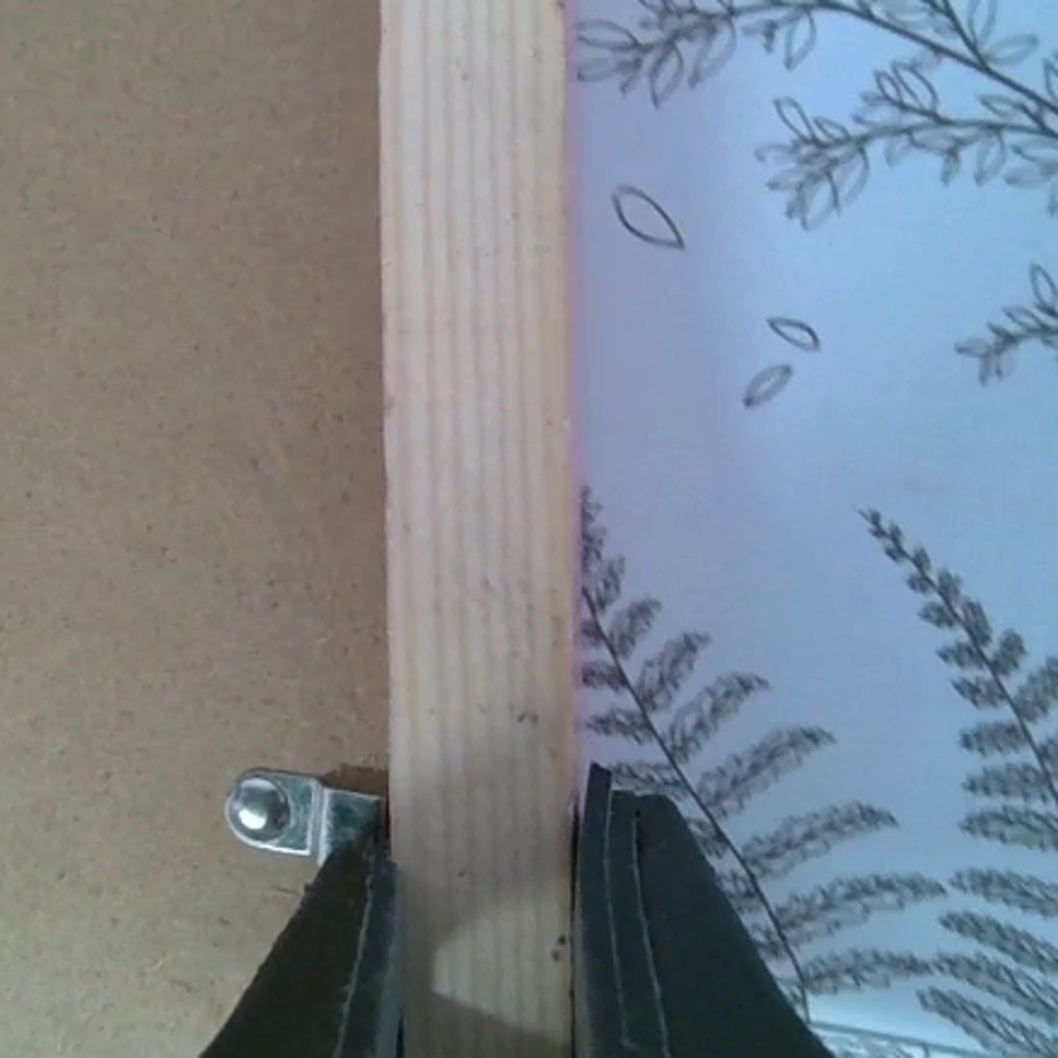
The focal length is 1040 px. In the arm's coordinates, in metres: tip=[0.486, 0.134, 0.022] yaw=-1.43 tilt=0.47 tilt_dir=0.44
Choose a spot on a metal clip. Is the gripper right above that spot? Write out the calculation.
Metal clip: at (295, 815)
Spot straight below the gripper: (467, 889)
Error right in the picture ~ -0.019 m
Error up in the picture ~ 0.005 m
Picture right, in the arm's axes = (cos(yaw), sin(yaw)) = (cos(-1.43), sin(-1.43)) = (0.140, -0.990)
Picture up, in the arm's axes = (-sin(yaw), cos(yaw)) = (0.990, 0.140)
Move = error right * picture right + error up * picture up = -0.019 * (0.140, -0.990) + 0.005 * (0.990, 0.140) = (0.002, 0.020) m
Goal = tip + move = (0.486, 0.134) + (0.002, 0.020) = (0.488, 0.154) m
Distance to move = sqrt(0.002**2 + 0.020**2) = 0.02010 m
Lined up (within 0.02 m)? 0.02010 >= 0.02, so no
